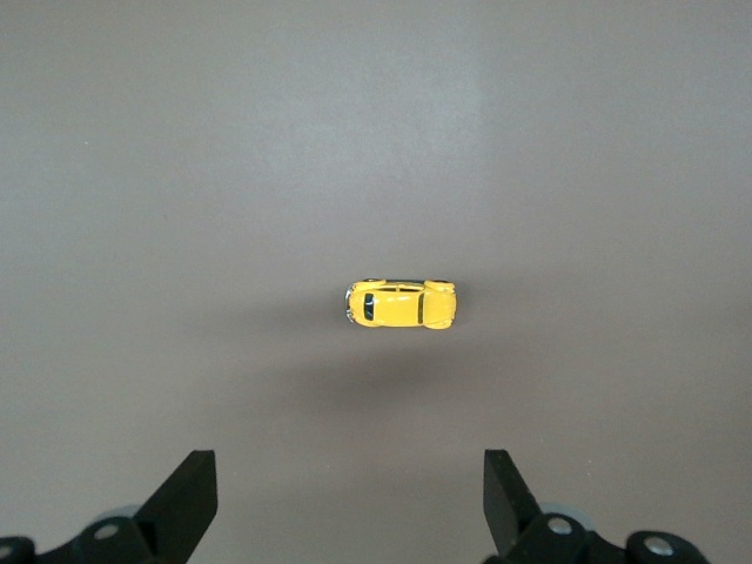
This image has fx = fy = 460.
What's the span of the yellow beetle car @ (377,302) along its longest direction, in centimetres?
10.7 centimetres.
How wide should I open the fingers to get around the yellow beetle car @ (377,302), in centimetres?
4.5 centimetres.
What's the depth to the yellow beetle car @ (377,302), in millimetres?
435 millimetres.
